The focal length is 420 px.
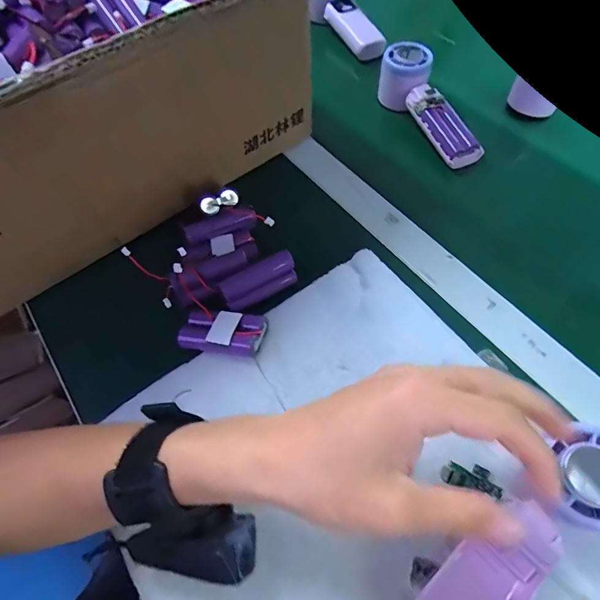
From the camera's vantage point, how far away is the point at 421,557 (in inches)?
10.37

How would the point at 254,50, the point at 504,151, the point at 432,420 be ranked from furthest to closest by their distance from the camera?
the point at 504,151
the point at 254,50
the point at 432,420

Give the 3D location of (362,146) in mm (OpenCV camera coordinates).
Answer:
(85, -209, 565)

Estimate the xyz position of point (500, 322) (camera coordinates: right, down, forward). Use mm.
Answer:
(170, 19, 352)

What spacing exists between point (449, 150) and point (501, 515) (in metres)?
0.379

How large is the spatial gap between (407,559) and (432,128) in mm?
416

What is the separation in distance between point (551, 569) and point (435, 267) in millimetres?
234

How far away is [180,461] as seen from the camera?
0.655ft

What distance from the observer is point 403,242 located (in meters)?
0.395

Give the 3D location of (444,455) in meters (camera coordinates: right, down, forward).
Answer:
(0.096, 0.104, 0.276)

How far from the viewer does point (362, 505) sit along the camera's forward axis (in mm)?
170

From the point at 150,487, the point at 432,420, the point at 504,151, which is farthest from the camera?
the point at 504,151

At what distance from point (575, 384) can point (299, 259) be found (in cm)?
24.3

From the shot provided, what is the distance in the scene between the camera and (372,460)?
0.174 meters

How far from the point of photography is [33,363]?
2.068 feet

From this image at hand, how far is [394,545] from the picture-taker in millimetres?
264

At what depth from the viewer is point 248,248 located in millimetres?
375

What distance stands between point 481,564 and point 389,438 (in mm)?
138

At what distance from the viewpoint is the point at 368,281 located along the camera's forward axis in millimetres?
366

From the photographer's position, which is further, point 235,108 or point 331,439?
point 235,108

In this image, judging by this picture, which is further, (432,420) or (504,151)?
(504,151)

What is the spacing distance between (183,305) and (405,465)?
255mm

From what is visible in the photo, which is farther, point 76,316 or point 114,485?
point 76,316
